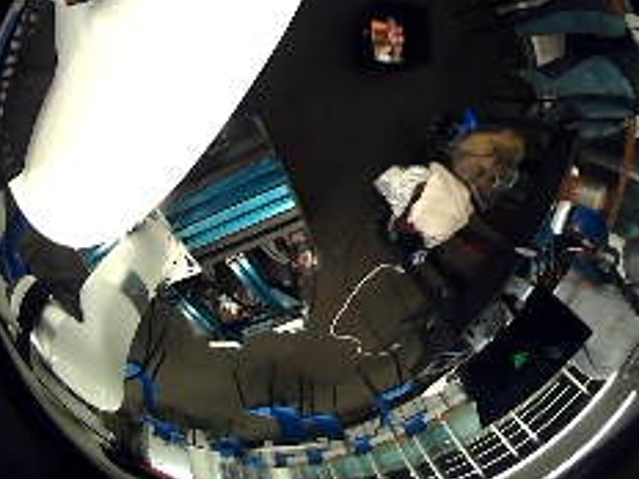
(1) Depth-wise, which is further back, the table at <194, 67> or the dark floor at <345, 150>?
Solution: the dark floor
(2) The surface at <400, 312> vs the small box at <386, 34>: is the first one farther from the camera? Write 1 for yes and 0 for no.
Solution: 1
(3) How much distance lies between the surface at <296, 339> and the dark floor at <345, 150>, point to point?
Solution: 166.1 cm
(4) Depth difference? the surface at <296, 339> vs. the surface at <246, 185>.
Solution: 150.7 cm
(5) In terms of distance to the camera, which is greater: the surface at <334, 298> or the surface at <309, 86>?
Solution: the surface at <334, 298>
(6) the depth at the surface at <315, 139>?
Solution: 96.1 cm
